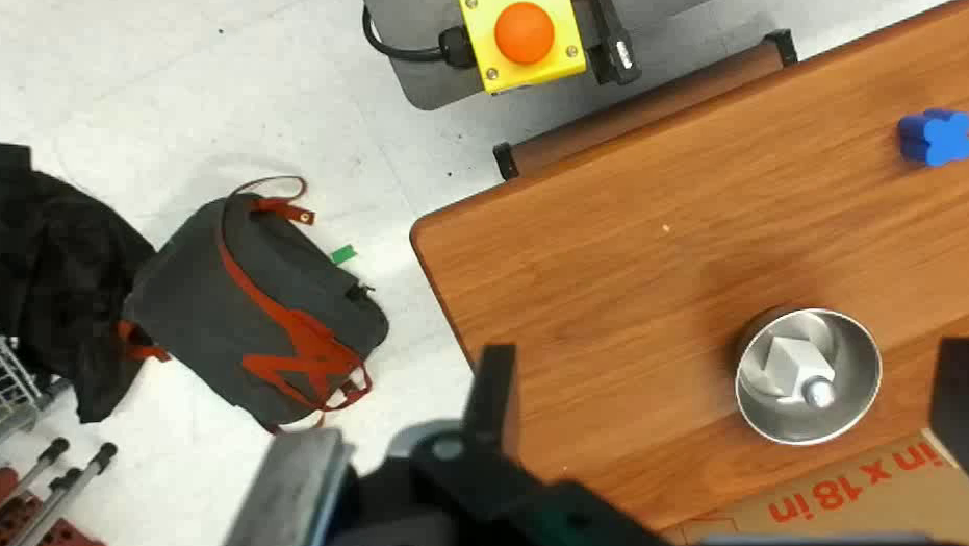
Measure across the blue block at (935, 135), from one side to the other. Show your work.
Real span ≈ 4.3 cm
Edges: (933, 109), (938, 166)
Span in pixels = √((938 − 933)² + (166 − 109)²) = 57 px
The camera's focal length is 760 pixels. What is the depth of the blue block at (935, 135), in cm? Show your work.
Depth = focal length × real span / span in pixels = 760 × 4.3 / 57 = 57.3 cm
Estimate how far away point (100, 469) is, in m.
1.370
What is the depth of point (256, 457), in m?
1.432
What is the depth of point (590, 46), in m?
0.566
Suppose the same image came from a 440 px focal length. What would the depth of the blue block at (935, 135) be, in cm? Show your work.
Depth = focal length × real span / span in pixels = 440 × 4.3 / 57 = 33.2 cm
